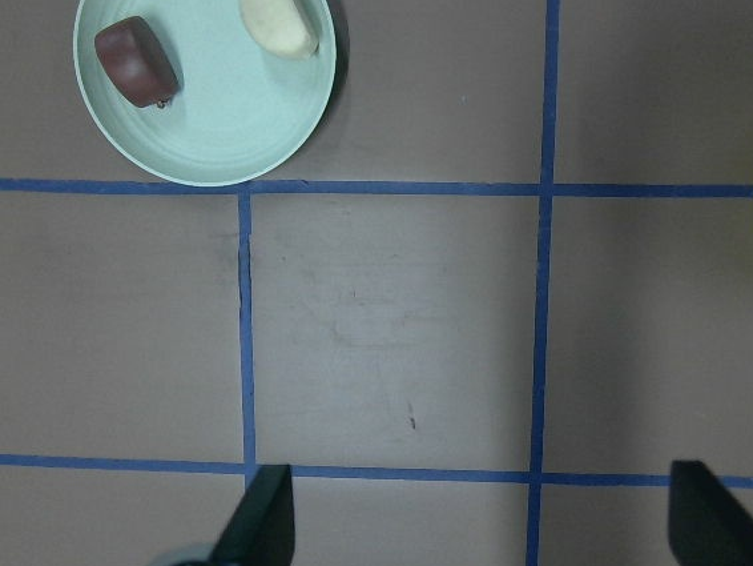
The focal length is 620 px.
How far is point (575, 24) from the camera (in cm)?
46.6
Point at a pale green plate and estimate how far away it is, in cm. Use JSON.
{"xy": [246, 107], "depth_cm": 48.2}
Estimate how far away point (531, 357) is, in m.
0.50
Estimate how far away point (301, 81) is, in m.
0.48
